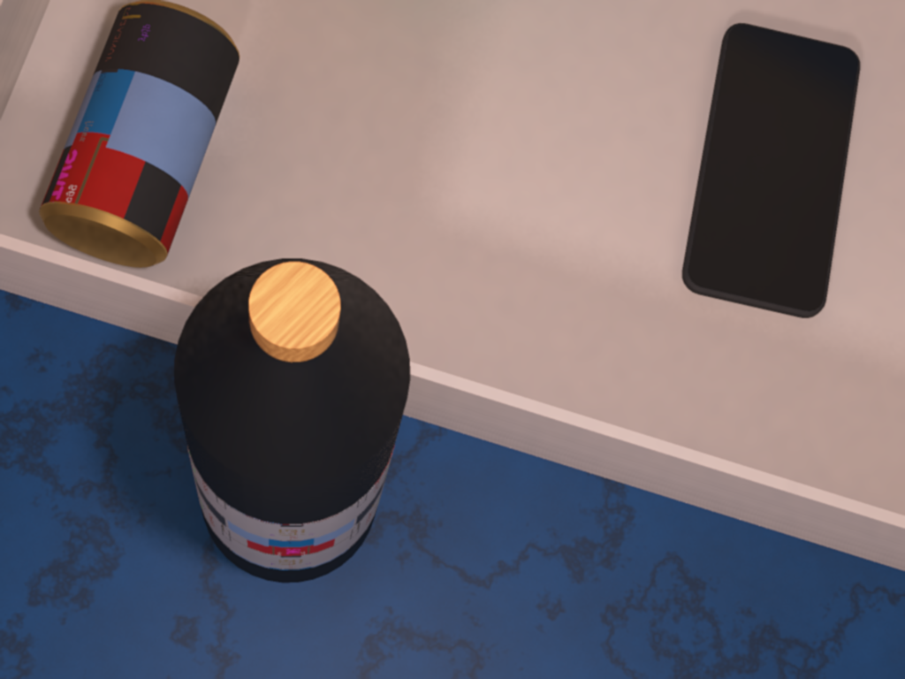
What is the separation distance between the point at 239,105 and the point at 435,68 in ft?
0.354

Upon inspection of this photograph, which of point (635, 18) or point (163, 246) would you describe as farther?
point (635, 18)

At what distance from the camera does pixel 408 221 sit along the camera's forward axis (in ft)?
2.993

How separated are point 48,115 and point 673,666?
1.408 ft

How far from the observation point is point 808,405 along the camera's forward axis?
90.4cm

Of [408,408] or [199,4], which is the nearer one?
[408,408]

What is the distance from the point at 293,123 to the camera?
922mm

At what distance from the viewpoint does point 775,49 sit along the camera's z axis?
3.127ft

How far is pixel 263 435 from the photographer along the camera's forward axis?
0.615 meters

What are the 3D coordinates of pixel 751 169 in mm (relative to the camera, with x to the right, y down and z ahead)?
(161, -91, 931)

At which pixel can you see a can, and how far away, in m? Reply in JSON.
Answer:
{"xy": [140, 133], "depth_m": 0.842}

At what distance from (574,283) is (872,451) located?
178mm

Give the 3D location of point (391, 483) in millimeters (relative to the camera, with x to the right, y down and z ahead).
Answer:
(-31, 72, 874)

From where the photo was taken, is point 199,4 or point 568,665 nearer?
point 568,665

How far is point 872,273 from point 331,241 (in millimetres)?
290

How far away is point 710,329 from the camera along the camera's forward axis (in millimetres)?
911

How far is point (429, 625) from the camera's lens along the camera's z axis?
2.806 feet

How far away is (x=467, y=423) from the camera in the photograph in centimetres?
86.4
